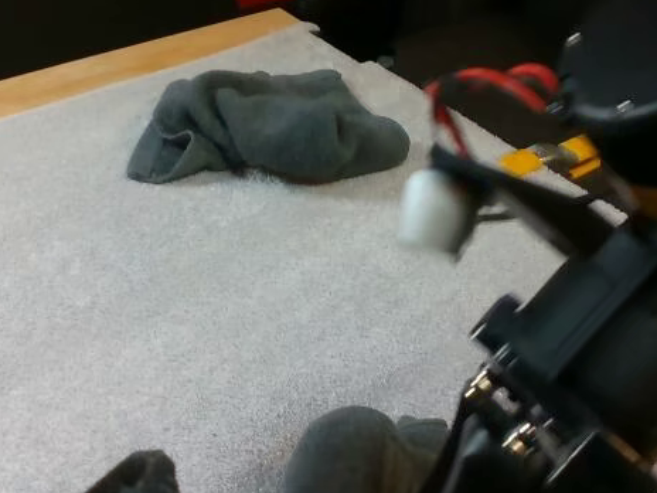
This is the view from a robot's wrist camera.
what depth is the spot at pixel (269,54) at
82 centimeters
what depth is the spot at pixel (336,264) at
60 centimeters
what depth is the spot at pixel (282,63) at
81 centimeters
